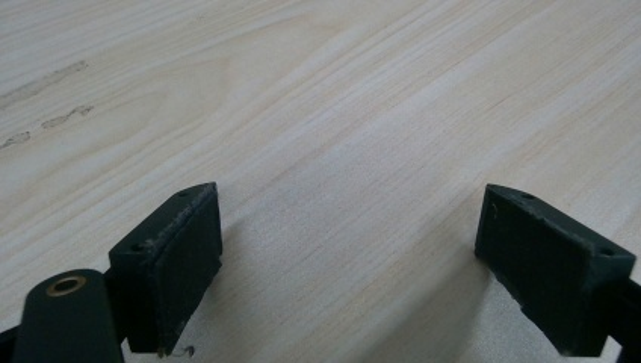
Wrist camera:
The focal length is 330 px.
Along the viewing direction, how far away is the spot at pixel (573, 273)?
From where the picture was taken, the spot at pixel (573, 273) is about 2.5 in away.
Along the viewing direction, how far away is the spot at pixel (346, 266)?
From where the picture was taken, the spot at pixel (346, 266) is about 4.1 in away.
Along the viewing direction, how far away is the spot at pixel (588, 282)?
From where the picture was taken, the spot at pixel (588, 282) is about 2.4 in away.
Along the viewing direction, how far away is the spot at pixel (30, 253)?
From where the picture was taken, the spot at pixel (30, 253) is about 4.2 in away.
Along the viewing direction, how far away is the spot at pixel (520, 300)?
From where the picture was taken, the spot at pixel (520, 300) is about 3.0 in away.
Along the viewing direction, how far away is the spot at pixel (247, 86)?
From where the picture was taken, the spot at pixel (247, 86) is about 5.5 in away.
